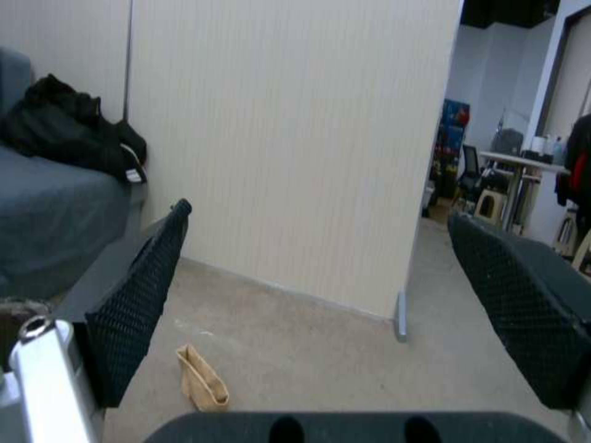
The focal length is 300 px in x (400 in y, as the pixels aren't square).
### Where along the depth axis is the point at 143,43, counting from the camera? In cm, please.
Estimated at 125.6 centimetres.

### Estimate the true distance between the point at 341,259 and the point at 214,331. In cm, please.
I get 58.7 centimetres.

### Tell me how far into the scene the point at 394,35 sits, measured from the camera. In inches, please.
It's about 46.0 inches away.

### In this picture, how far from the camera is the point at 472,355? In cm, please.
The point at 472,355 sits about 125.2 centimetres away.

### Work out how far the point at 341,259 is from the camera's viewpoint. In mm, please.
It's about 1329 millimetres away.

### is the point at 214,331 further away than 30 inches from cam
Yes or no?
Yes.

